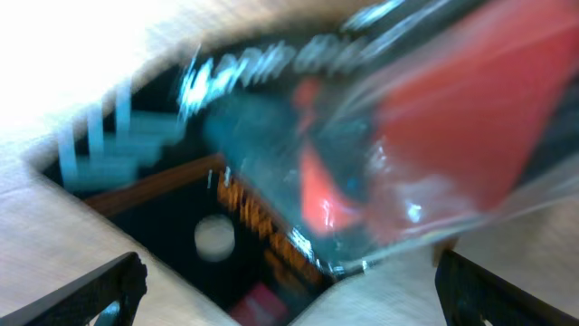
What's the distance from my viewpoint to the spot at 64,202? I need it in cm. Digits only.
9.0
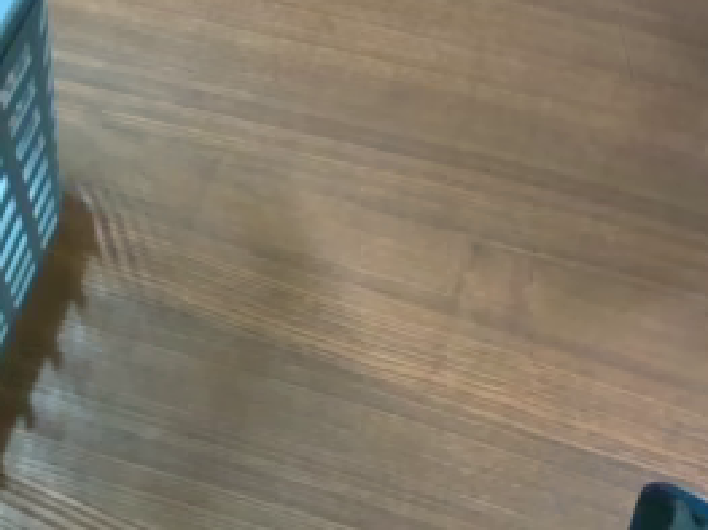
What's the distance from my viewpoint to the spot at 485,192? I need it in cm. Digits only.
56.7
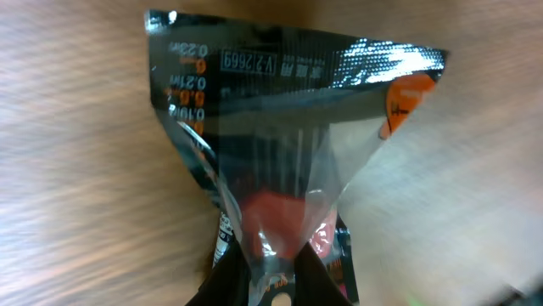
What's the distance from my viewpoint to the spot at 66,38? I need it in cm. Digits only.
6.3
